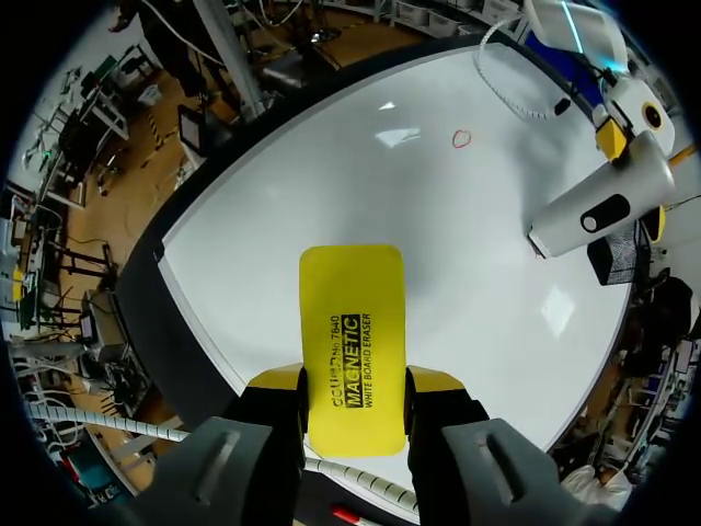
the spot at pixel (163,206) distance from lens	23 cm.
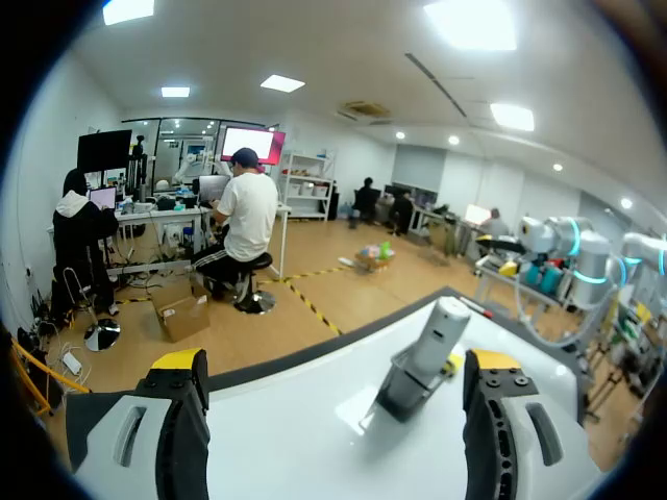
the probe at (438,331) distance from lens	22 cm.
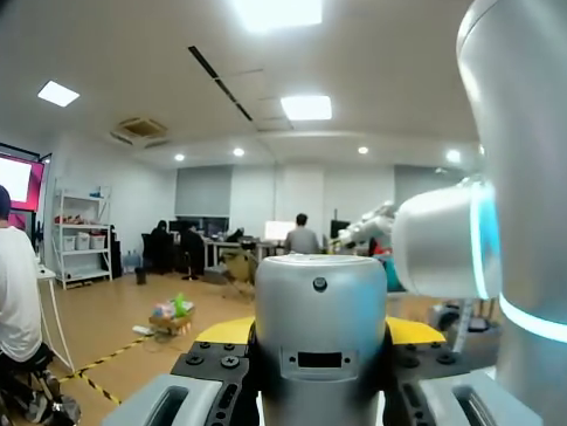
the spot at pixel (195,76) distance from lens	226 cm.
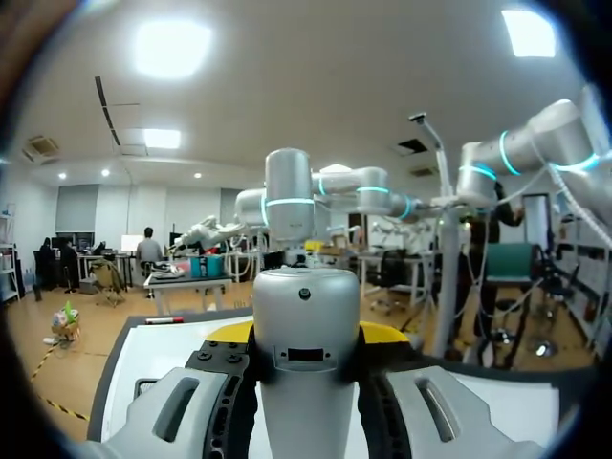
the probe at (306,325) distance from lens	7 cm.
